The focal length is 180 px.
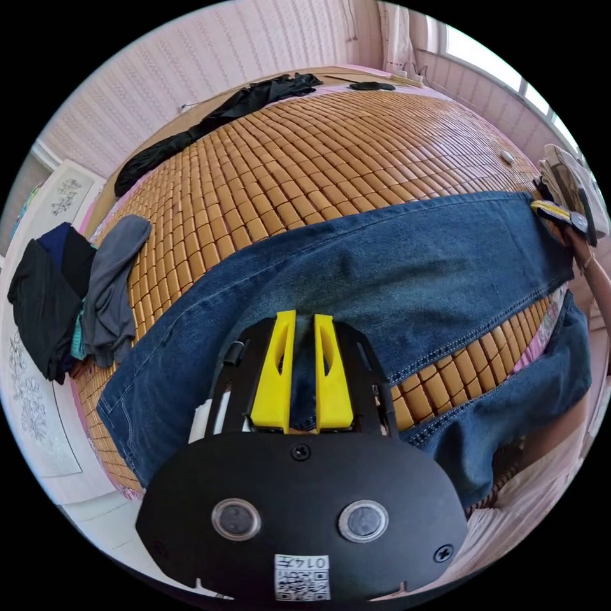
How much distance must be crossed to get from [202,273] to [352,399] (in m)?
0.21

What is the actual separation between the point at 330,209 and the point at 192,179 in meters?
0.28

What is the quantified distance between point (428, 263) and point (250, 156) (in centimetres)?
32.0

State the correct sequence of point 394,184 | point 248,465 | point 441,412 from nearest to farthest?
point 248,465, point 441,412, point 394,184

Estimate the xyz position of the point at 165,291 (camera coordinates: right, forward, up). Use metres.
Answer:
(-0.190, 0.193, 0.027)

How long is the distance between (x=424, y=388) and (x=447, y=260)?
0.13m

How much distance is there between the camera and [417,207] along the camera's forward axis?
16.9 cm

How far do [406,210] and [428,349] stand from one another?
15.3 centimetres

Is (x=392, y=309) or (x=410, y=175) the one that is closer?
(x=392, y=309)

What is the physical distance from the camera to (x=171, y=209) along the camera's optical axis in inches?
9.02

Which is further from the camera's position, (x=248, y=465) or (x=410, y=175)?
(x=410, y=175)

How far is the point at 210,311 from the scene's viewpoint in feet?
0.52

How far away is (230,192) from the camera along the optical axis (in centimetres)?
21.5

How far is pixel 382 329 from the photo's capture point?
0.14 meters

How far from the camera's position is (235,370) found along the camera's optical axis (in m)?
0.08

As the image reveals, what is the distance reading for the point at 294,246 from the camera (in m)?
0.17

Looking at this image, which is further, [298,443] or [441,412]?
[441,412]

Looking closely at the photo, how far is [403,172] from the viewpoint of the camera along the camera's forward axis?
0.628ft

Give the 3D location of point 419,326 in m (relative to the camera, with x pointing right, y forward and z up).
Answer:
(0.100, 0.142, -0.013)

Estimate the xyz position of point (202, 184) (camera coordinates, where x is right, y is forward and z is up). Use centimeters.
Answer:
(-18.1, 23.0, 21.9)

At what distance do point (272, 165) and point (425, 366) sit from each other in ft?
1.08

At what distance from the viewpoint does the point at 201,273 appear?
18.9 cm

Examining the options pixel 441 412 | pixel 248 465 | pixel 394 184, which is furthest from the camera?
pixel 394 184
